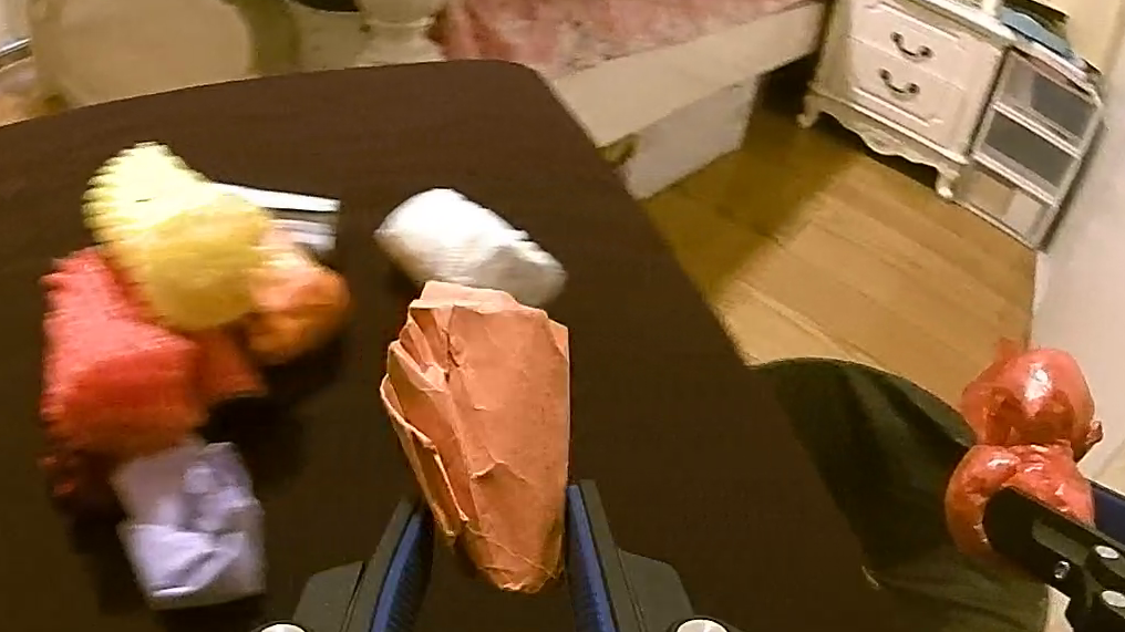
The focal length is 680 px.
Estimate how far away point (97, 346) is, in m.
0.156
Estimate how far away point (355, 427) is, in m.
0.208
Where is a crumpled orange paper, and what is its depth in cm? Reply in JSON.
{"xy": [486, 420], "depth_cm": 10.9}
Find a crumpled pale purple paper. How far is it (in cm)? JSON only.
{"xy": [198, 519], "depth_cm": 16.0}
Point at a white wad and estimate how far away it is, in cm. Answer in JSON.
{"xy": [471, 255], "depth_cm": 21.9}
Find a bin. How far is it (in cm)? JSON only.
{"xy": [852, 420], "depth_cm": 41.3}
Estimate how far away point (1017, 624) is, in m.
0.284
